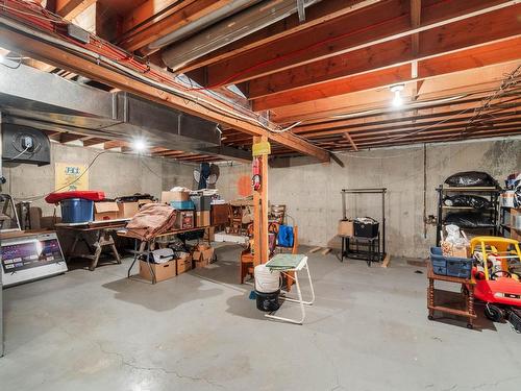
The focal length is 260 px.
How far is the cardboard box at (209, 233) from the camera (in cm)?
558.2
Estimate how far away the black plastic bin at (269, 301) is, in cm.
299.0
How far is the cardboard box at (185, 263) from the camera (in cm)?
460.2
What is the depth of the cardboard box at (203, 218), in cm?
493.4
